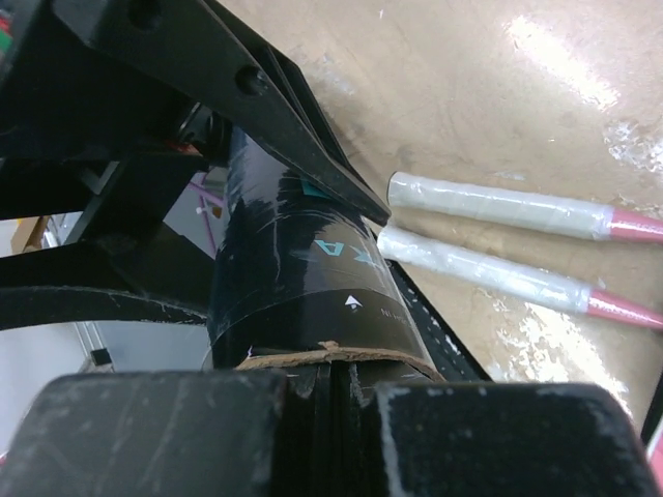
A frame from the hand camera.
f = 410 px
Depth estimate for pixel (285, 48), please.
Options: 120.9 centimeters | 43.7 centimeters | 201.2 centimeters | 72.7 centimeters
43.7 centimeters
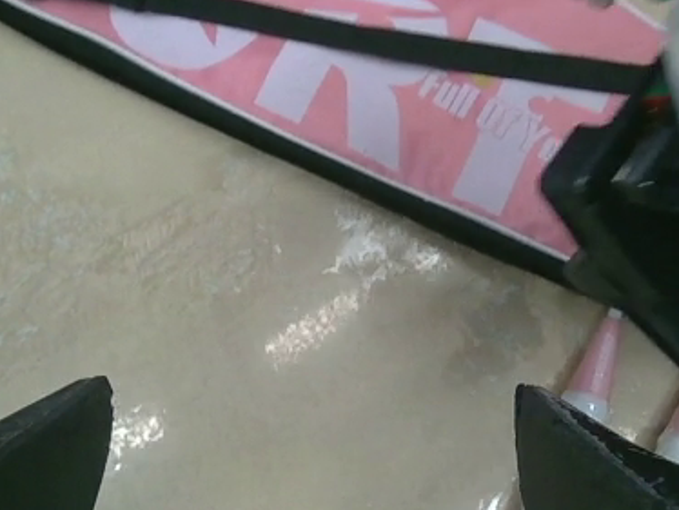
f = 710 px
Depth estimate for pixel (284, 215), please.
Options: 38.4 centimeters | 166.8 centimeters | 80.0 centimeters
38.4 centimeters
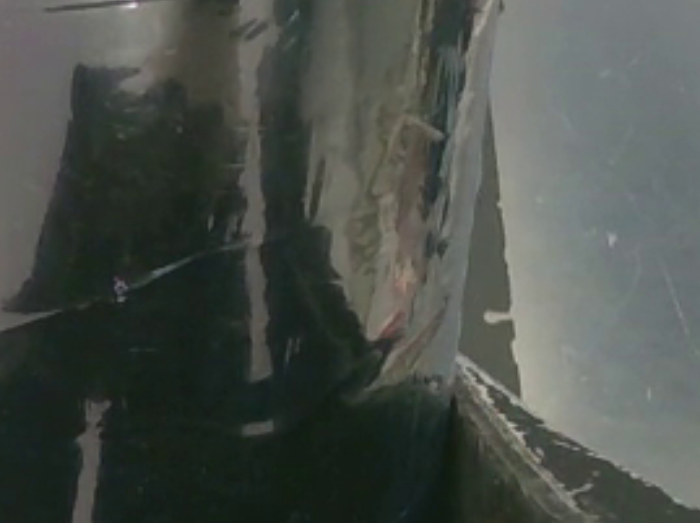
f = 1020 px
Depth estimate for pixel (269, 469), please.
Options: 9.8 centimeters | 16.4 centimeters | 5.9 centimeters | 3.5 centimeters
9.8 centimeters
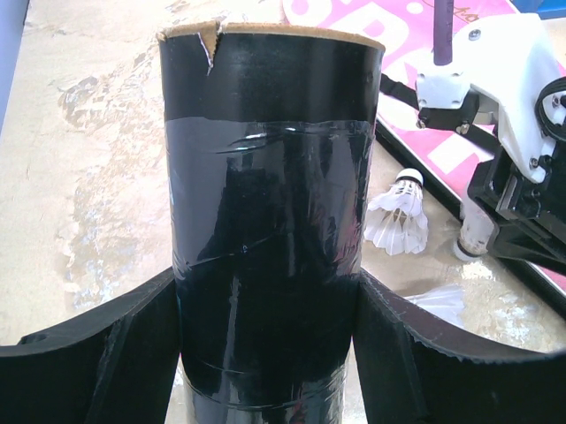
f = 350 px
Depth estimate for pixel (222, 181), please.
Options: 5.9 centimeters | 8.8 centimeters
8.8 centimeters
